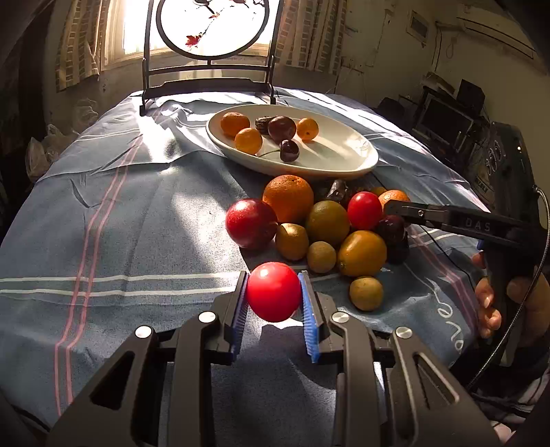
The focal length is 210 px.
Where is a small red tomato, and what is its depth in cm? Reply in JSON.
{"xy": [274, 292], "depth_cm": 9.8}
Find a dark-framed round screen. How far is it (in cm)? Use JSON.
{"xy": [210, 51], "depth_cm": 39.4}
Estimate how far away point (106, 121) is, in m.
0.31
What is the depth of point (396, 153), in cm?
40.2
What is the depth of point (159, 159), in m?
0.24
